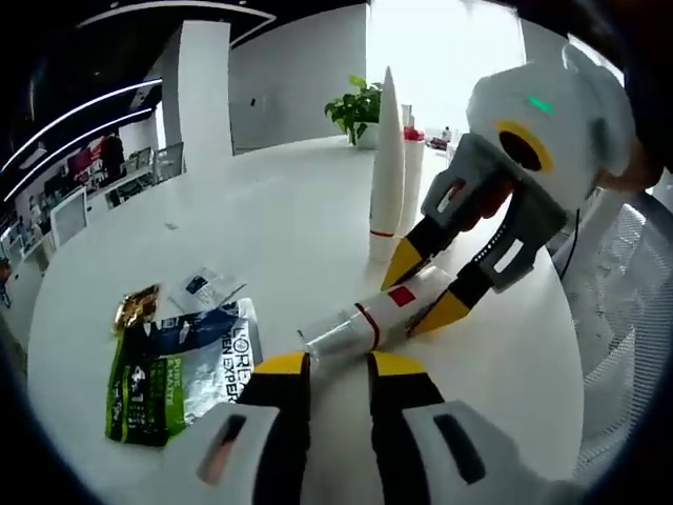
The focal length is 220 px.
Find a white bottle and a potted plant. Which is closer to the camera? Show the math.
White bottle: at (389, 162), depth ≈ 16.6 cm
Potted plant: at (353, 113), depth ≈ 83.4 cm
Comparison: 16.6 < 83.4
Closer to the camera: white bottle
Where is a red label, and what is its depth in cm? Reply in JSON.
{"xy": [401, 295], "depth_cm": 14.5}
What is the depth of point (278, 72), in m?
2.238
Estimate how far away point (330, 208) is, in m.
0.333
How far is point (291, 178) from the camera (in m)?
0.485
